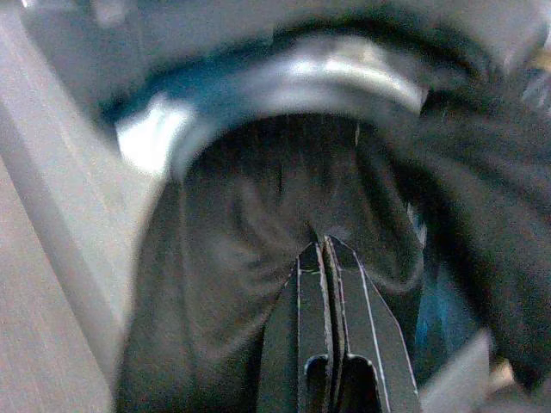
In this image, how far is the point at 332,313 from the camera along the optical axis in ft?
0.270

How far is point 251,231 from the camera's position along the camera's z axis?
12.4 cm

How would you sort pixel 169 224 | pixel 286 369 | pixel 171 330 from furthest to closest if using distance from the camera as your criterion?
1. pixel 169 224
2. pixel 171 330
3. pixel 286 369

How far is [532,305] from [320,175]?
0.082 m

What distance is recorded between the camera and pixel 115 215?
0.102m

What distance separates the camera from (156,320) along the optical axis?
85 mm

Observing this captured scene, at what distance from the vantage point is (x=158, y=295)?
0.297 feet

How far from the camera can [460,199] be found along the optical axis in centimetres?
11.6

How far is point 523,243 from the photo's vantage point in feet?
0.332

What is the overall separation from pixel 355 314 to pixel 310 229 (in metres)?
0.054

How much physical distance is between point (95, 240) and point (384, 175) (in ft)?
0.335

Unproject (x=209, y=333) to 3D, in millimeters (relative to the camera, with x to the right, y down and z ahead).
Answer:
(-17, 31, 83)

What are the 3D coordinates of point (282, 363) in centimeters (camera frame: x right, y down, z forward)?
(0.1, 2.9, 6.4)

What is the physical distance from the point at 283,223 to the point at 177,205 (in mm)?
39

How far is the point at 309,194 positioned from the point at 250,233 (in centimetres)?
3.3

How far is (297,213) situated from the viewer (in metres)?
0.138

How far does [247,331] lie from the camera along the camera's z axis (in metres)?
0.082

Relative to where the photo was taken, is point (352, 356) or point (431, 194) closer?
point (352, 356)

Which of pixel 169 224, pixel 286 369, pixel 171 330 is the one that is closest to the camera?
pixel 286 369

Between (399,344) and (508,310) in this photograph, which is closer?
(399,344)

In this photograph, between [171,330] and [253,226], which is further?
[253,226]

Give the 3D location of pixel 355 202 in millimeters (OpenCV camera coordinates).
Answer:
(28, -1, 130)
